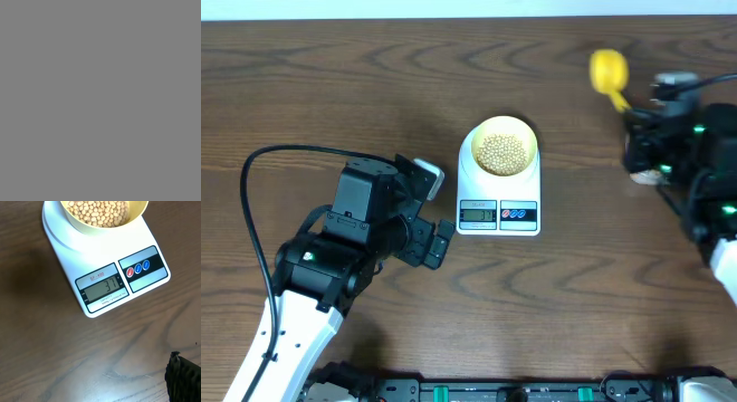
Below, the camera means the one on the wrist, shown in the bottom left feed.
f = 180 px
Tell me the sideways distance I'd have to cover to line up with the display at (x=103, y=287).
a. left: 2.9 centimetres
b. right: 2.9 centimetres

b

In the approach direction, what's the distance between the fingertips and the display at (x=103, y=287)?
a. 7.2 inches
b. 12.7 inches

a

